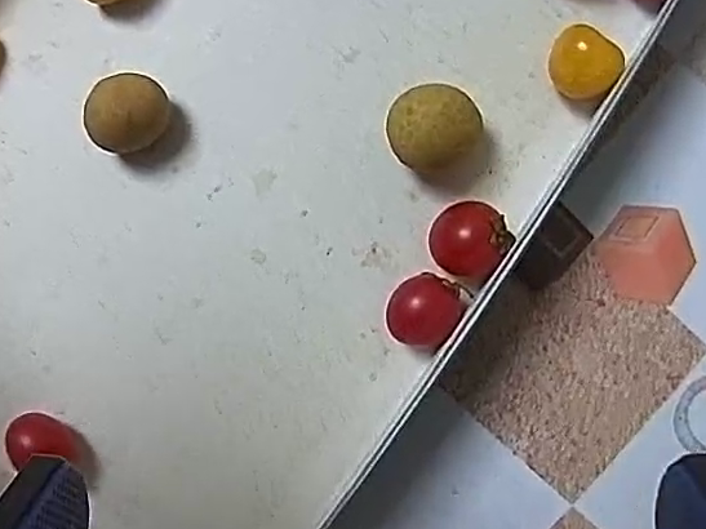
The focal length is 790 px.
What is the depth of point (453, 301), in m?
0.219
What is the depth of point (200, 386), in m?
0.233
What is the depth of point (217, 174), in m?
0.238
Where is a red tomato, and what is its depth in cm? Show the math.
Position in the image: (470, 236)
Endpoints: (448, 274), (488, 206)
Apparent size = sqrt((488 - 448)^2 + (274 - 206)^2) = 79 px
True size ≈ 2.2 cm
Depth = focal length * true size / apparent size = 790 * 2.2 / 79 = 22.0 cm
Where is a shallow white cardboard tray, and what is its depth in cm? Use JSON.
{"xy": [191, 299], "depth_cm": 23.5}
